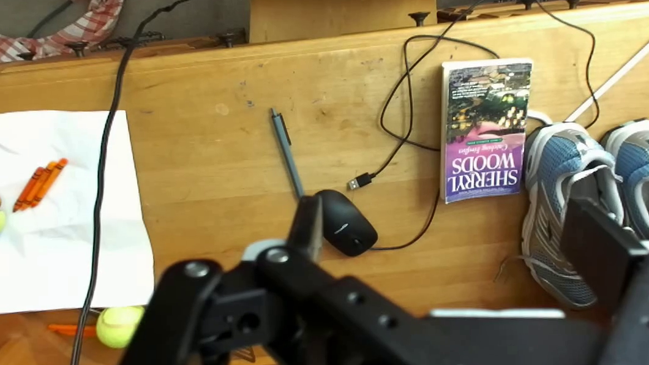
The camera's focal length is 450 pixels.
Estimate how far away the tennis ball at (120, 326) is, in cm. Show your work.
Real size ≈ 5.5 cm
Edges: (120, 307), (120, 348)
Size in pixels = 348 - 307 = 41 px
Depth = focal length * real size / size in pixels = 450 * 5.5 / 41 = 60.4 cm
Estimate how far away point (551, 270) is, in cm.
59.5
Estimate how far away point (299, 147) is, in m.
0.572
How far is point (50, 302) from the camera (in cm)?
61.5
